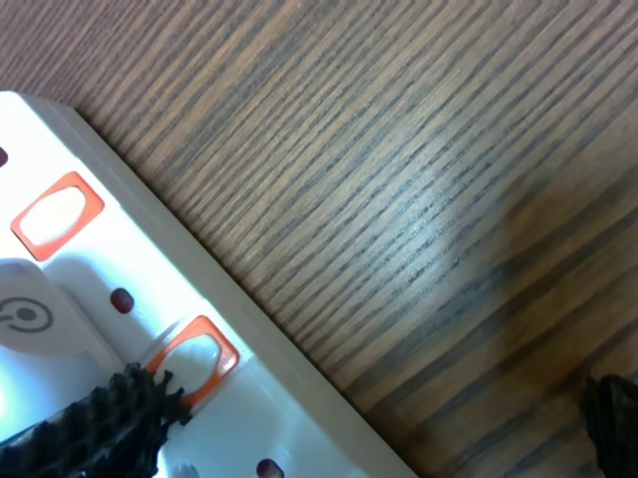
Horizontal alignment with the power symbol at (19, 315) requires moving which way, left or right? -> left
